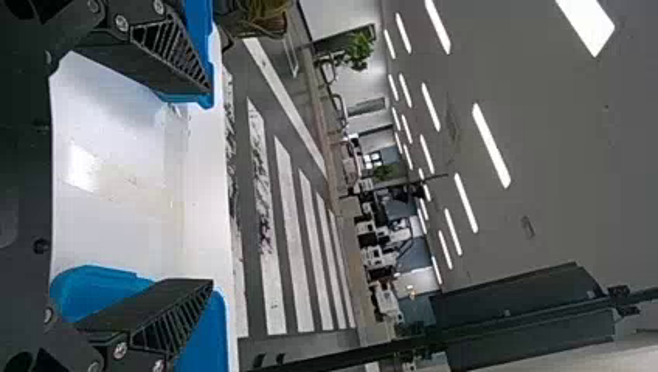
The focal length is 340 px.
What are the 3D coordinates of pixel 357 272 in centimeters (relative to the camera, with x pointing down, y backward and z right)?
(190.5, -732.4, 50.8)

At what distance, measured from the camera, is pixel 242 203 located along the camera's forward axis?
265.5 cm

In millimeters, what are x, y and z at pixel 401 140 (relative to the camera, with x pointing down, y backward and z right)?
(-1025, -7801, 1545)

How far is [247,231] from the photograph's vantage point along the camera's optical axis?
2.616 meters

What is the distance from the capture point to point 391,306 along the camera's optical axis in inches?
353.48

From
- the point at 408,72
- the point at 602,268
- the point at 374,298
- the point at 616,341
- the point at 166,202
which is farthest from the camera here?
the point at 374,298

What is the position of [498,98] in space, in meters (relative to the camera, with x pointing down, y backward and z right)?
(-1.039, -4.038, 1.982)

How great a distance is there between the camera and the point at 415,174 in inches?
307.93

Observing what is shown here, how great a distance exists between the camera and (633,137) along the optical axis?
7.037ft

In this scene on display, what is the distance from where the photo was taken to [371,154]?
8.047m

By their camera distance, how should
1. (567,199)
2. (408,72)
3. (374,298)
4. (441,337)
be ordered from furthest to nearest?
(374,298)
(408,72)
(567,199)
(441,337)

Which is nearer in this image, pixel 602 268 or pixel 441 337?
pixel 441 337

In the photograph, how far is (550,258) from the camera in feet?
12.387

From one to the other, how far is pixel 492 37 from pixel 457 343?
3.535 m

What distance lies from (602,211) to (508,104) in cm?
164.6

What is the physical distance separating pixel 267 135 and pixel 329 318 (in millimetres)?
2517

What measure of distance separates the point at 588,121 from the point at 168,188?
301.4 cm

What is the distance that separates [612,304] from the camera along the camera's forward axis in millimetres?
1358

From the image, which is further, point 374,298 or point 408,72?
point 374,298

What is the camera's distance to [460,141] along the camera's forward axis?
20.174ft

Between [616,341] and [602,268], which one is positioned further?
[602,268]

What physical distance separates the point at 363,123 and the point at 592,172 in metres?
5.731

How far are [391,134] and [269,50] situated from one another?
3.764m
